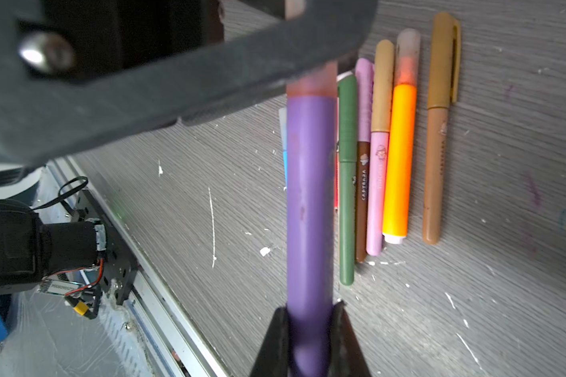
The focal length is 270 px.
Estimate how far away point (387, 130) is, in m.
0.182
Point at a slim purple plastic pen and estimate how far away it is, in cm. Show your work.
Pixel: (310, 195)
Endpoints: (287, 232), (333, 233)
Apparent span = √((333 − 287)² + (233 − 232)²) = 46 px
Physical span ≈ 1.3 cm
Depth = focal length × physical span ÷ apparent span = 270 × 1.3 ÷ 46 = 7.6 cm
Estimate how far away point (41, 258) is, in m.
0.326
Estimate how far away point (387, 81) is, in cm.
18.3
